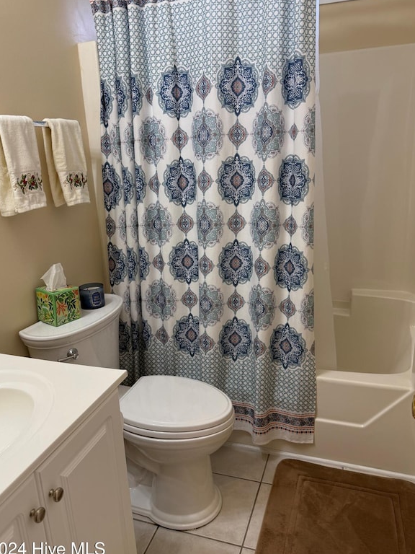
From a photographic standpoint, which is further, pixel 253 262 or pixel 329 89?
pixel 329 89

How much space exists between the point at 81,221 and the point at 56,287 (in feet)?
1.29

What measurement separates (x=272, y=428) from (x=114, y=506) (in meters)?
0.94

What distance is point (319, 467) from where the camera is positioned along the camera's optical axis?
196cm

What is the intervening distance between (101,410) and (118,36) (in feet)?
4.72

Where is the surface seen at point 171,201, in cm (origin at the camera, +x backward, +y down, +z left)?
(-187, -32, 15)

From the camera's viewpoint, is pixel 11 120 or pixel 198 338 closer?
pixel 11 120

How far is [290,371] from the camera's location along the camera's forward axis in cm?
187

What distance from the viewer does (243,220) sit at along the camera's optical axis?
1794 millimetres

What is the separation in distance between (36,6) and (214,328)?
1410 mm

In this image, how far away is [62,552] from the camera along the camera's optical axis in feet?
3.34

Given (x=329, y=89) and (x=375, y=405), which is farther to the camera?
(x=329, y=89)

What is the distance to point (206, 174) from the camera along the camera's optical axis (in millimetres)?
1760

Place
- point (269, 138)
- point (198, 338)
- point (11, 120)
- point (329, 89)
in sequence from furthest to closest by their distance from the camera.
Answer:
point (329, 89) > point (198, 338) > point (269, 138) > point (11, 120)

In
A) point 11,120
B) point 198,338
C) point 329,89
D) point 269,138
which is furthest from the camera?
point 329,89

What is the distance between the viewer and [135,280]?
203 centimetres

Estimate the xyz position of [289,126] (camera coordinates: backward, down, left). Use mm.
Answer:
(-1647, -559, -307)

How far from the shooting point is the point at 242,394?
6.59ft

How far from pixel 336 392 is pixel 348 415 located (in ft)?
0.39

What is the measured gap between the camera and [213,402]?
65.9 inches

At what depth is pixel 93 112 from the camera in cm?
194

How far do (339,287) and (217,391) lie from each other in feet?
3.86

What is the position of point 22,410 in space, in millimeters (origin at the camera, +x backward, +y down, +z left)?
(-1149, 342, 476)
